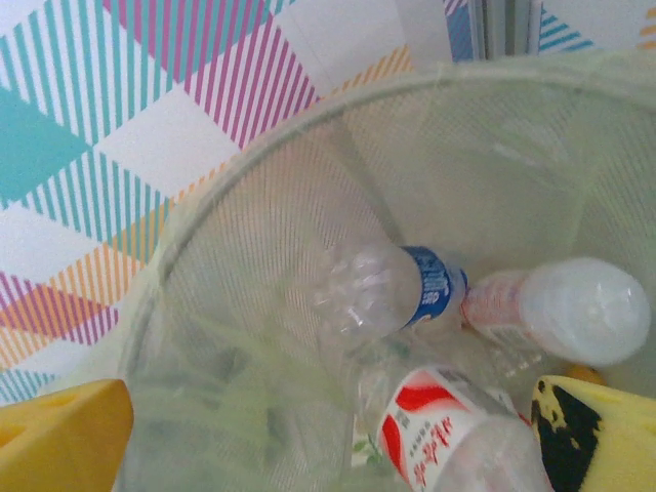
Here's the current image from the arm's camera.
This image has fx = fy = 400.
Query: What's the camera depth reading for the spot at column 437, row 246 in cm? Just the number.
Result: 29.8
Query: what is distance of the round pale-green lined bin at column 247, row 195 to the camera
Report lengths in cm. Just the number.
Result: 21.1
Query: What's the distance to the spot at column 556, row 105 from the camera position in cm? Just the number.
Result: 15.7
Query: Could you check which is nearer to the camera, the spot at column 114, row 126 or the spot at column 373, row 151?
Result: spot at column 373, row 151
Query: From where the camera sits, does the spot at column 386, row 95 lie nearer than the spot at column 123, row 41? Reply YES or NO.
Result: YES
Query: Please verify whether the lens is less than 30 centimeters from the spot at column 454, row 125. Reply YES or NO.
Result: YES
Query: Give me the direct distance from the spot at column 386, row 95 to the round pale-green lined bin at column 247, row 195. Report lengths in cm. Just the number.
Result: 8.5
